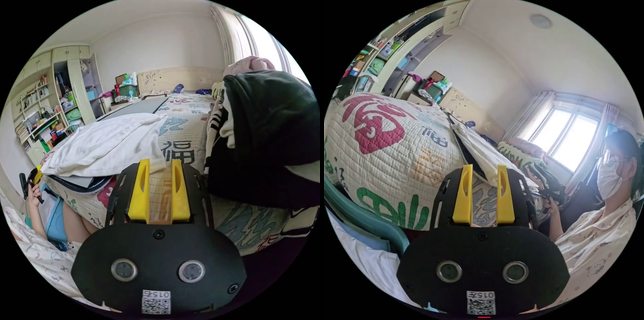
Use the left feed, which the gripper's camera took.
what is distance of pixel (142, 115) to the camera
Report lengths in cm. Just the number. 75.1
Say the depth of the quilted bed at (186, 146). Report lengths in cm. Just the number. 40.0
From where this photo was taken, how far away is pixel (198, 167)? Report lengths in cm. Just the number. 29.3
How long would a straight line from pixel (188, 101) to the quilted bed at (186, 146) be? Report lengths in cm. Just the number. 116.0
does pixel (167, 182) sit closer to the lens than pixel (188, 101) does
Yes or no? Yes
